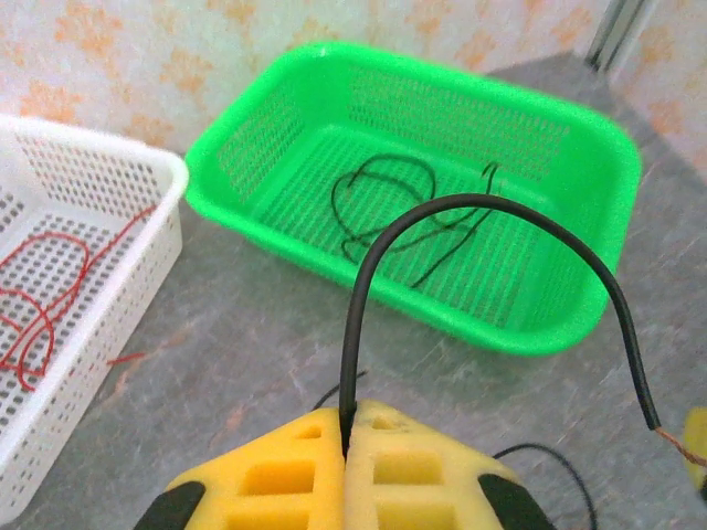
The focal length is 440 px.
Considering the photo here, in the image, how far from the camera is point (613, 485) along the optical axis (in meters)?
0.336

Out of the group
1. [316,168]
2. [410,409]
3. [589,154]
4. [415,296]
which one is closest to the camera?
[415,296]

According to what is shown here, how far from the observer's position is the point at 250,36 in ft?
1.512

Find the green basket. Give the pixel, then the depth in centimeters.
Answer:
(276, 237), 34.9 centimeters

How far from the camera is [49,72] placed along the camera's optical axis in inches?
16.71

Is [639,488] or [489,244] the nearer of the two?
[639,488]

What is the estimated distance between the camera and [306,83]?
0.494 m

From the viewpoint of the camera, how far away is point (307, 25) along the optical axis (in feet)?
1.544

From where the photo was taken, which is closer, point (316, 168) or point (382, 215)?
point (382, 215)

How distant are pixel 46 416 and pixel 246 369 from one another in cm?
15.2

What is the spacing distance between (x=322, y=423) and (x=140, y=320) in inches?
15.69

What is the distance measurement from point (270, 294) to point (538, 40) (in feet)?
1.637

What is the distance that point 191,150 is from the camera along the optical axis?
404 mm

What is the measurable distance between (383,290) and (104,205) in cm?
33.6

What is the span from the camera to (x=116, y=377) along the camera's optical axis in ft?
1.303

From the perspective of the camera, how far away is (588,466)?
0.344 meters

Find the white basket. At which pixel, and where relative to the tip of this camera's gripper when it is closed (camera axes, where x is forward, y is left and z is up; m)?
[166, 177], offset (0.306, 0.169, 0.117)

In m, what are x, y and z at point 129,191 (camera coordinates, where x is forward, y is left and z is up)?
(0.436, 0.221, 0.075)

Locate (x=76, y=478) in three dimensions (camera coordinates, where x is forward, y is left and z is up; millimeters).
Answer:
(354, 223, -175)

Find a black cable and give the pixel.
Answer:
[356,331]
